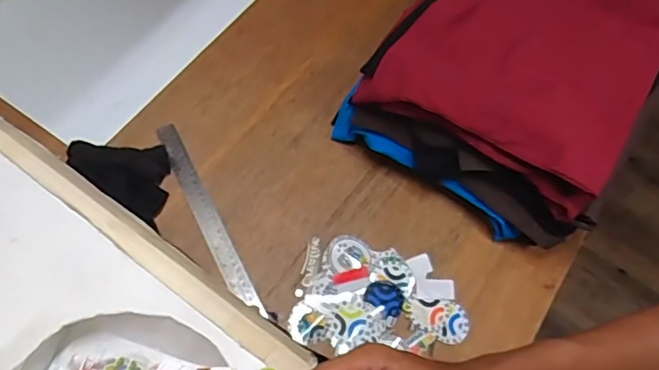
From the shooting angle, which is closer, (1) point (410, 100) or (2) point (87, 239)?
(2) point (87, 239)

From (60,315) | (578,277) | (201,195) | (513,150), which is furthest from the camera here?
(578,277)

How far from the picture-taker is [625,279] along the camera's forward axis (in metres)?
1.654

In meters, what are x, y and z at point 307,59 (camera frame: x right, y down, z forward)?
(-0.034, -0.190, 0.862)

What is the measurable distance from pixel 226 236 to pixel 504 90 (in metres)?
0.406

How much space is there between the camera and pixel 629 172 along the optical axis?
70.05 inches

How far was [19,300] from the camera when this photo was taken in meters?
0.524

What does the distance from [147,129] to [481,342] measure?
1.747ft

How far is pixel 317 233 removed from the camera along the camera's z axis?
2.516 feet

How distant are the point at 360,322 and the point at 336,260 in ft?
0.283

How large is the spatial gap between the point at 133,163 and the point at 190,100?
0.134 metres

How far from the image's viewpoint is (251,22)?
2.892 ft

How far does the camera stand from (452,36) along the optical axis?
2.513 ft

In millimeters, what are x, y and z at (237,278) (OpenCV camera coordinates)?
(-117, 119, 723)

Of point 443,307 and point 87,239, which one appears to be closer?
point 87,239

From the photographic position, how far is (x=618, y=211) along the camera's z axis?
173.4 centimetres

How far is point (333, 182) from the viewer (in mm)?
795

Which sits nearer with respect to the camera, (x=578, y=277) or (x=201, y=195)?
(x=201, y=195)

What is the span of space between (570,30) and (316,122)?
39.8 cm

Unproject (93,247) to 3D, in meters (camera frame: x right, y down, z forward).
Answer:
(-0.229, 0.061, 0.551)

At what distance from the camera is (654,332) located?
0.403 meters

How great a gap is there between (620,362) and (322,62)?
0.604 meters

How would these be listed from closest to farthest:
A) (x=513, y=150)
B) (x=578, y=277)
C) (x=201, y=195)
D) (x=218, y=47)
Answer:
(x=513, y=150) → (x=201, y=195) → (x=218, y=47) → (x=578, y=277)
